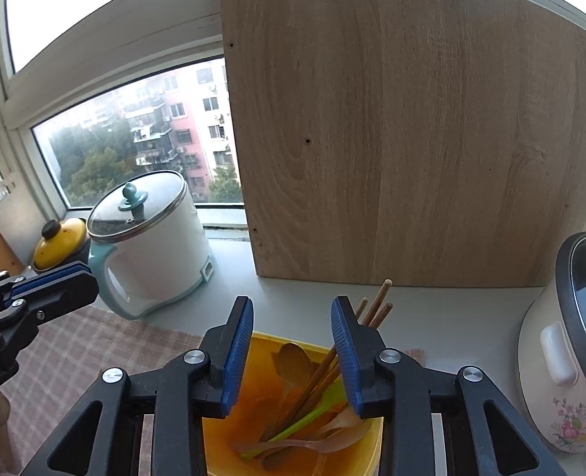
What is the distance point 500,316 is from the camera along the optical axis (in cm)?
31.2

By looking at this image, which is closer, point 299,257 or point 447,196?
point 447,196

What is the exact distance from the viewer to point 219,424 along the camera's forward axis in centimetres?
21.5

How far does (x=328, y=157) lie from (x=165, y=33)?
276 mm

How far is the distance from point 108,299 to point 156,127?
1.053 ft

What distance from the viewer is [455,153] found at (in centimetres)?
26.6

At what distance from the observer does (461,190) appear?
0.940ft

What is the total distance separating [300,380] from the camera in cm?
22.4

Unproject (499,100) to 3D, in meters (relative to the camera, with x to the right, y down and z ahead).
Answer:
(0.229, -0.150, 0.218)

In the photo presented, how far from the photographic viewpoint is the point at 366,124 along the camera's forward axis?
0.27 metres

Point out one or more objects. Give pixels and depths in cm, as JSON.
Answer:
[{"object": "wooden spoon", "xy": [298, 364], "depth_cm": 20.5}, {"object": "green plastic utensil", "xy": [312, 418], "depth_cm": 19.1}, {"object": "yellow plastic utensil tub", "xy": [225, 466], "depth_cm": 17.0}]

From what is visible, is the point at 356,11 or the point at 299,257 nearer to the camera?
the point at 356,11

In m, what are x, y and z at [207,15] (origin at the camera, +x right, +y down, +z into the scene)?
(-0.105, -0.271, 0.248)

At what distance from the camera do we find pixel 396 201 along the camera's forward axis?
0.32 metres

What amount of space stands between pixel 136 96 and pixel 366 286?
1.677 feet

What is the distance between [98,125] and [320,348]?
0.59 m

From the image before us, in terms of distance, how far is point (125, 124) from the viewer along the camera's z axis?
17.57 inches

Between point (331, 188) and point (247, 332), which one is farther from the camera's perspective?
point (331, 188)
